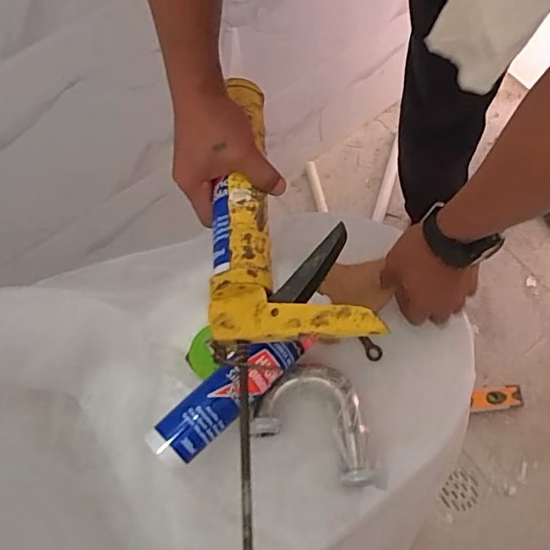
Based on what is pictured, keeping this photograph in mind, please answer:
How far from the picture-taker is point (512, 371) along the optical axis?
932 mm

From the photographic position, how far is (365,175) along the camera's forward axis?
1114mm

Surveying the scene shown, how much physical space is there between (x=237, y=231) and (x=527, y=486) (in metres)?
0.723

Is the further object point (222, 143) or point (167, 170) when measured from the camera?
point (167, 170)

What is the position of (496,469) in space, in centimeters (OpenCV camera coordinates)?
(37.9, 33.1, 88.4)

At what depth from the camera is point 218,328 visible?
0.449 meters

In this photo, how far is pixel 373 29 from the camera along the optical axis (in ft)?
3.044

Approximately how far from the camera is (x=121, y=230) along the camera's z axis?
94.4 centimetres

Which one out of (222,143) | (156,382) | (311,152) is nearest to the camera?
(222,143)

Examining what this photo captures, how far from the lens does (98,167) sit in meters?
0.834

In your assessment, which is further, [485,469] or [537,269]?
[537,269]

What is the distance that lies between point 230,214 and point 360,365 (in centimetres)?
23.2

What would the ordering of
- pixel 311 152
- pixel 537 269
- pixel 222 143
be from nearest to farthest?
pixel 222 143, pixel 537 269, pixel 311 152

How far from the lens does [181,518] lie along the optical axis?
54.3 cm

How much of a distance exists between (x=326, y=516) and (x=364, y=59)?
801 mm

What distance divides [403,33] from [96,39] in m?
0.571

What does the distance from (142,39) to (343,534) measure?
2.077 feet

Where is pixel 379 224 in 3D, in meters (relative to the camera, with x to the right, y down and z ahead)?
(0.213, -0.103, 1.061)

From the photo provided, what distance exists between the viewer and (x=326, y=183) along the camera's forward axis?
3.657ft

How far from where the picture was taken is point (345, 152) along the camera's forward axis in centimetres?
113.5

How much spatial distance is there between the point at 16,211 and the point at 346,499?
608 mm

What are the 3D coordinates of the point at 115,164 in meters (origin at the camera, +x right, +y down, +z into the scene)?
(-0.242, -0.172, 0.847)

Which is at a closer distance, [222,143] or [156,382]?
[222,143]
